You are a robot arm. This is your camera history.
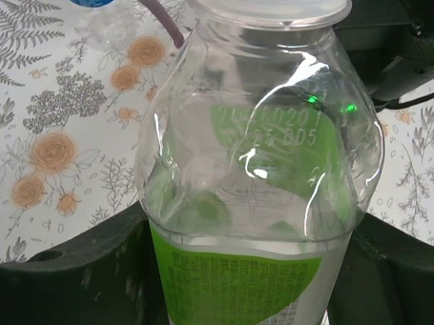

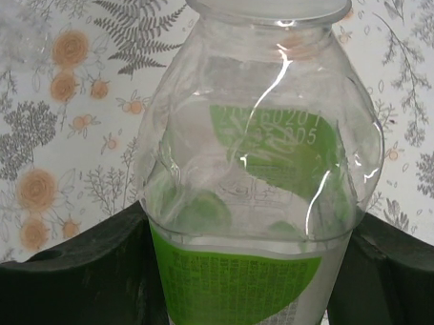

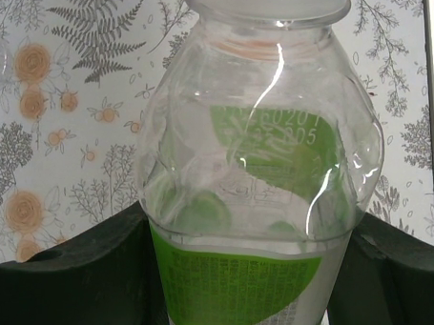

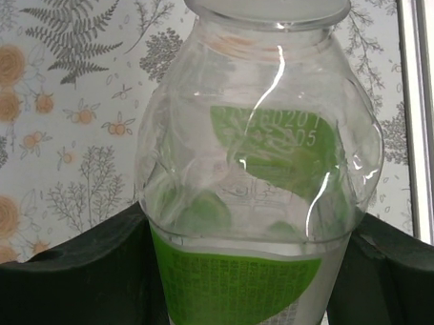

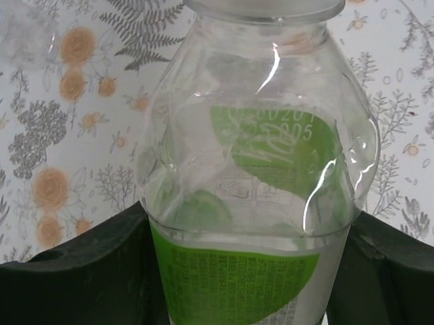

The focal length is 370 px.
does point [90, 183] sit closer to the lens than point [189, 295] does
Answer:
No.
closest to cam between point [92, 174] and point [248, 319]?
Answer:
Point [248, 319].
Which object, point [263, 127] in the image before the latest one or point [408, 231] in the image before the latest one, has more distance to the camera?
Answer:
Point [408, 231] in the image before the latest one.
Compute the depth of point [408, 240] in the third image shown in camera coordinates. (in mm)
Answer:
84 millimeters.
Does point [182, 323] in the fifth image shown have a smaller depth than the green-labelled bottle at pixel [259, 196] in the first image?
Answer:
No.
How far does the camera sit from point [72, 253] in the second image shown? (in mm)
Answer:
78 millimeters.
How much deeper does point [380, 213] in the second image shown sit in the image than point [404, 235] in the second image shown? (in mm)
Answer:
233 millimeters.
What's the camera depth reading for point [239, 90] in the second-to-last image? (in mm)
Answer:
77 millimeters.
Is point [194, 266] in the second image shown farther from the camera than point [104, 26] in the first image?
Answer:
No.
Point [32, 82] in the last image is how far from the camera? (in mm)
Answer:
399 millimeters.
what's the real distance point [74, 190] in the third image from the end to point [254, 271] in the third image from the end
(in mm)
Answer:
319 millimeters.
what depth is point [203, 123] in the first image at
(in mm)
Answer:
83 millimeters.
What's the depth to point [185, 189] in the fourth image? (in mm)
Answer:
83 millimeters.
